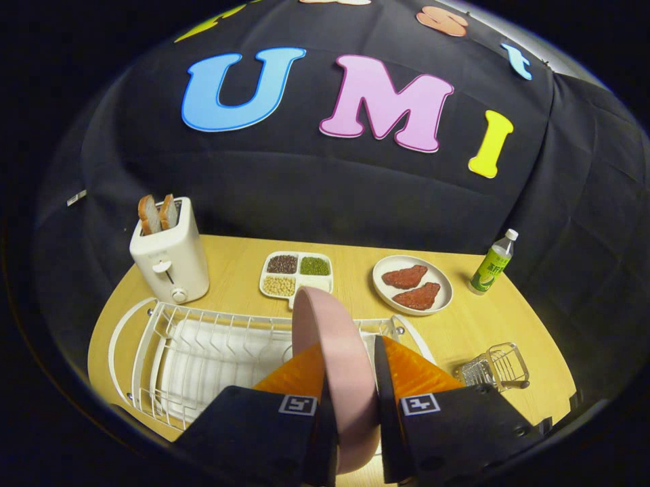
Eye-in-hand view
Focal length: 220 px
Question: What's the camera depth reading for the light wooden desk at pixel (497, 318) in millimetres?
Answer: 388

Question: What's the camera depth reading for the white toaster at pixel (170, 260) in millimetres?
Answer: 288

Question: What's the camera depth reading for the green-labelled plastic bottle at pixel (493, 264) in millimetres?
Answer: 413

